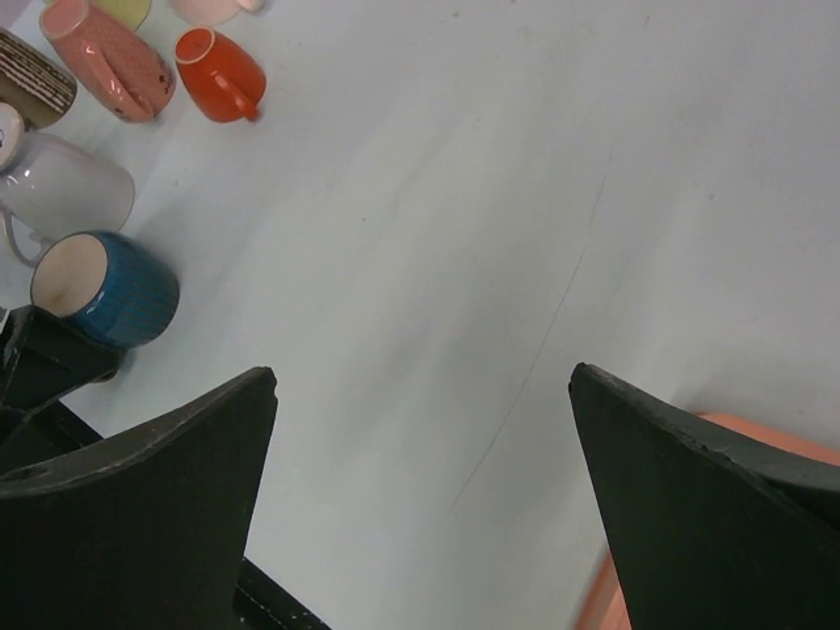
### Which side of centre, right or left, is the only one the pink mug is absent from?
right

### For a person standing where the camera is and facing the same way, which hand, right or left, is farther from the handle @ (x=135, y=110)?
right

### Turning the camera which way, left or right, would fail to move the handle toward the centre of the frame?
right

